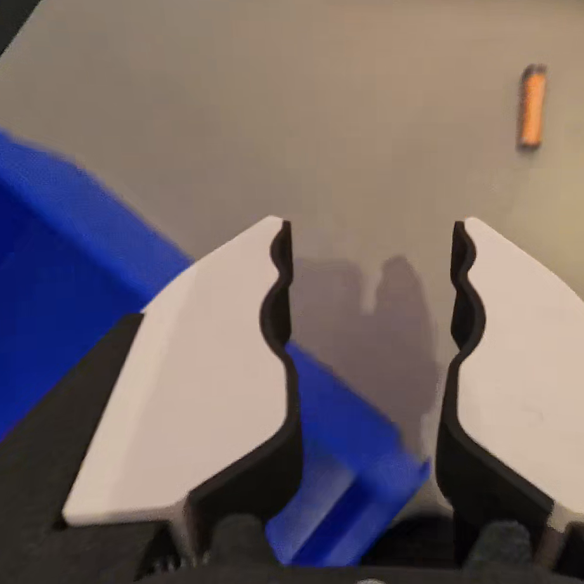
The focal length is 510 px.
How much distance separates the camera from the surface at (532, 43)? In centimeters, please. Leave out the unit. 24.9
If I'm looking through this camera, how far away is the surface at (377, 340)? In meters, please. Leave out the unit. 0.291
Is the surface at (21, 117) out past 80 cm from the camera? nope
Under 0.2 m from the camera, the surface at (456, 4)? nope
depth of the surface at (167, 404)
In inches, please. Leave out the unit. 3.2
